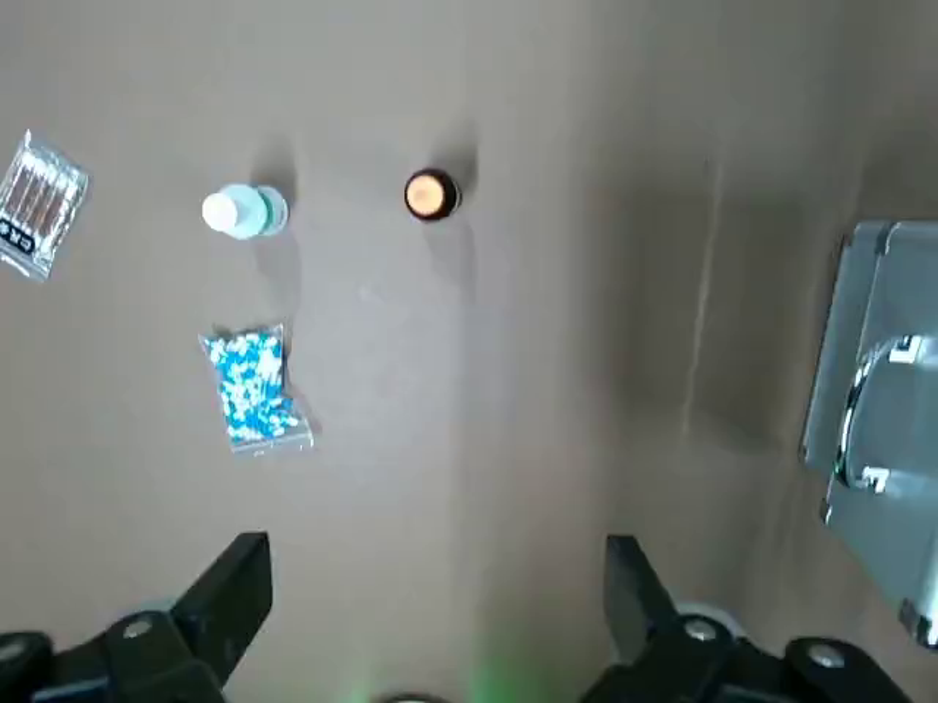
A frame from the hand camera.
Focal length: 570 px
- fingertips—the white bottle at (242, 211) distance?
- About 40.4 centimeters from the white bottle at (242, 211).
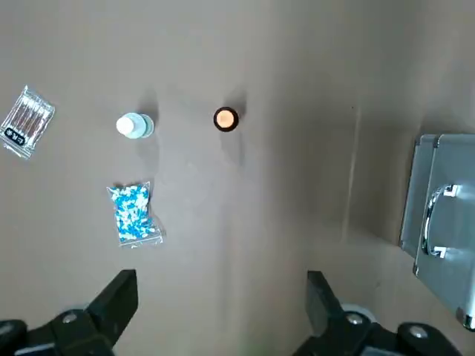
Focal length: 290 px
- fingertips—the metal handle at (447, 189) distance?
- About 39.7 centimeters from the metal handle at (447, 189).
